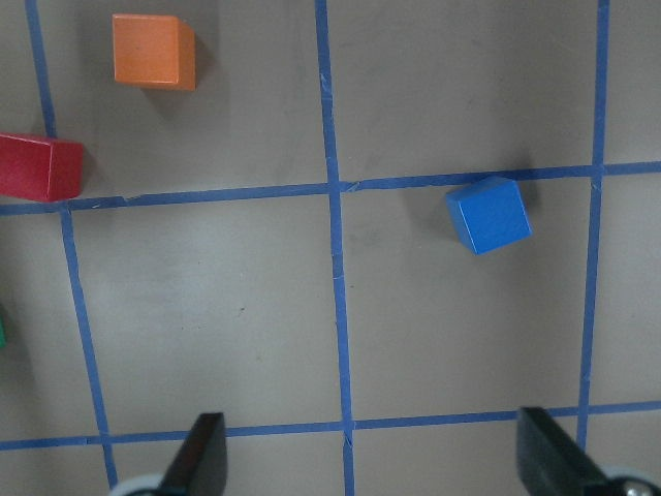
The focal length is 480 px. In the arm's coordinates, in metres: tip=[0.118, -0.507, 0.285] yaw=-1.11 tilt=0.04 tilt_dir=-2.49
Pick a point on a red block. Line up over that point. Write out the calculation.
Red block: at (39, 167)
Going straight down, the gripper lands at: (345, 266)
Offset right in the picture: about -0.240 m
Offset up in the picture: about 0.095 m
Picture right, in the arm's axes = (cos(yaw), sin(yaw)) = (cos(-1.11), sin(-1.11)) = (0.445, -0.896)
Picture up, in the arm's axes = (-sin(yaw), cos(yaw)) = (0.896, 0.445)
Move = offset right * picture right + offset up * picture up = -0.240 * (0.445, -0.896) + 0.095 * (0.896, 0.445) = (-0.022, 0.257) m
Goal = tip + move = (0.118, -0.507) + (-0.022, 0.257) = (0.096, -0.250) m
Distance to move = sqrt((-0.022)^2 + 0.257^2) = 0.258 m
Lined up to begin with (within 0.02 m)? 0.258 >= 0.02, so no
